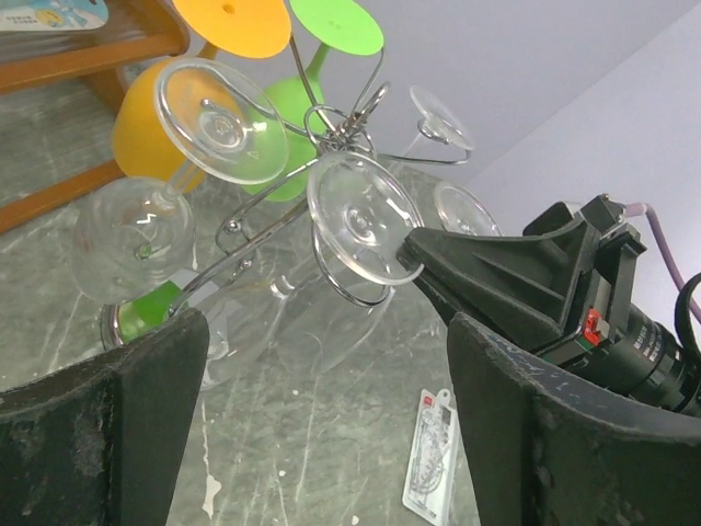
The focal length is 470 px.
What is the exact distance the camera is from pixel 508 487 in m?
0.095

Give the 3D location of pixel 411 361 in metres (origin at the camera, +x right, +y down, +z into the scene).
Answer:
(0.093, 0.150, 0.723)

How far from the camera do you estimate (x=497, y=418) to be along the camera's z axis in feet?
0.336

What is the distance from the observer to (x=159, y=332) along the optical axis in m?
0.121

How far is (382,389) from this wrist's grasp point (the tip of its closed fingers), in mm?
537

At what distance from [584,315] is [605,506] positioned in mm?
164

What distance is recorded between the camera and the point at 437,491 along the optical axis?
24.71 inches

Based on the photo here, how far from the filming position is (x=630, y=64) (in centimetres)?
85.2

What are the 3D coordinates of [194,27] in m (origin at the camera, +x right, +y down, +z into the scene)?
(-0.084, -0.127, 0.253)

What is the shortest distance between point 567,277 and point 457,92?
2.311 feet

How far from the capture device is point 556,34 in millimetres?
786

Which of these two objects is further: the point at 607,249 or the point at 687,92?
the point at 687,92

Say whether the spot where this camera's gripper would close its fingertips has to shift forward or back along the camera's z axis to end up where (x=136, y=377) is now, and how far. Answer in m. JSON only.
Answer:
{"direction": "back", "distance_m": 0.051}

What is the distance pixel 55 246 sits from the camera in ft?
1.576

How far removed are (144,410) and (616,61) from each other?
1010 mm

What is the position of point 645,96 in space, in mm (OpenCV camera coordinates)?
(515, -289, 824)

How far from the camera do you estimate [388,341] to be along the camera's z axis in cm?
71.5

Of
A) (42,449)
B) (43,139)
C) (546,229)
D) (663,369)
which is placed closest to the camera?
(42,449)

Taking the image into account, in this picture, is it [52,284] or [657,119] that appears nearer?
[52,284]

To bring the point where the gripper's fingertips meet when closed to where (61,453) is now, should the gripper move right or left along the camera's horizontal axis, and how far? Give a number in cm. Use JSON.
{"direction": "left", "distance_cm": 3.8}

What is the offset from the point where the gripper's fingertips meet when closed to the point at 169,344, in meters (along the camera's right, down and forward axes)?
(-0.038, 0.002, -0.032)

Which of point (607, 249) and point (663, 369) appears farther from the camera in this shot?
point (607, 249)

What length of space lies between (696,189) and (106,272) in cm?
84.1

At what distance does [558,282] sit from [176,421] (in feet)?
0.633

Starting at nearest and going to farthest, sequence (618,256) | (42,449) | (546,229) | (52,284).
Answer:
1. (42,449)
2. (618,256)
3. (546,229)
4. (52,284)

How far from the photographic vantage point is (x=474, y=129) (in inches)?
37.50

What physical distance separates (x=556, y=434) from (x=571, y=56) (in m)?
0.927
